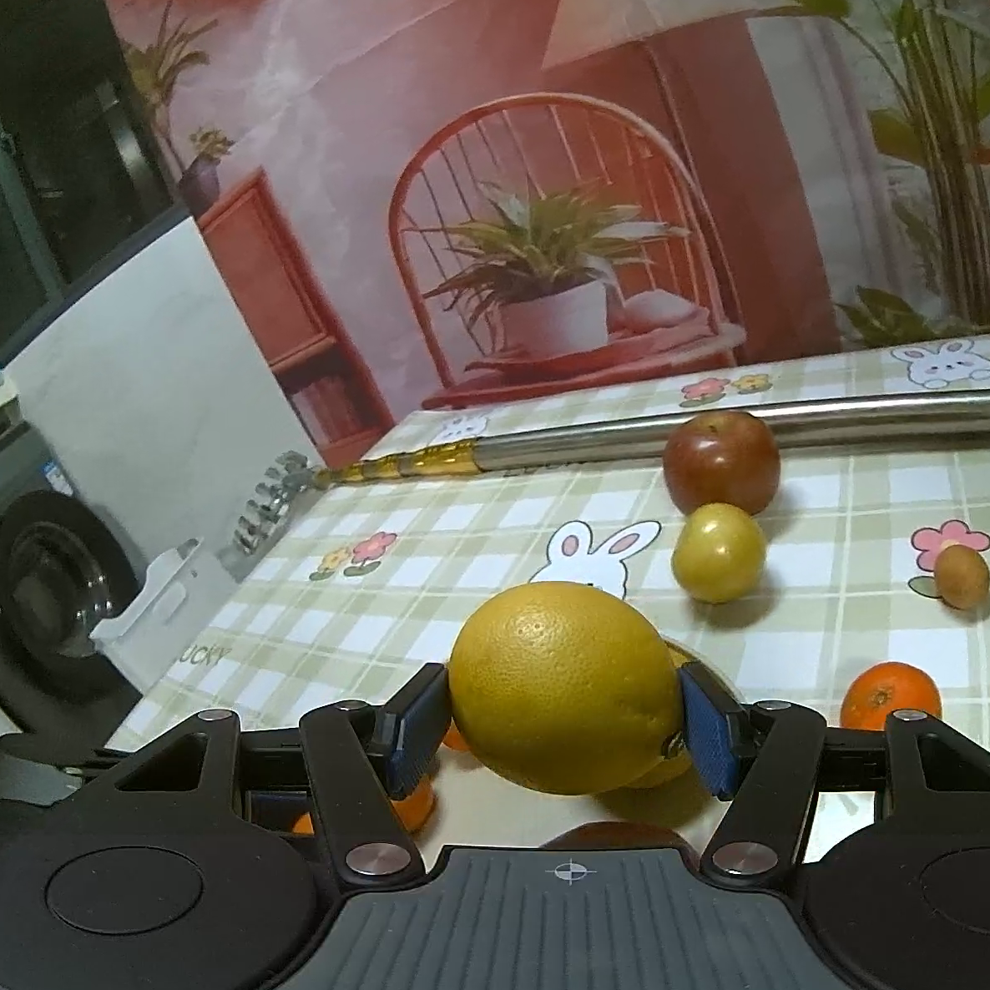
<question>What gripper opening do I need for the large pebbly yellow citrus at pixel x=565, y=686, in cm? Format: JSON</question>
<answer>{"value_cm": 5.0}</answer>
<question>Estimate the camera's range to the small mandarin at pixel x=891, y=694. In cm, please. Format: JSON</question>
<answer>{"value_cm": 18.9}</answer>
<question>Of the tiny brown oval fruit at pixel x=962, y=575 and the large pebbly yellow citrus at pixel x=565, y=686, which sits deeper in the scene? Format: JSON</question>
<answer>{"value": "tiny brown oval fruit"}</answer>
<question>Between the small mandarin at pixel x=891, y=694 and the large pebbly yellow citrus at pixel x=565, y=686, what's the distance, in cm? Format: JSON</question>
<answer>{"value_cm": 13.3}</answer>
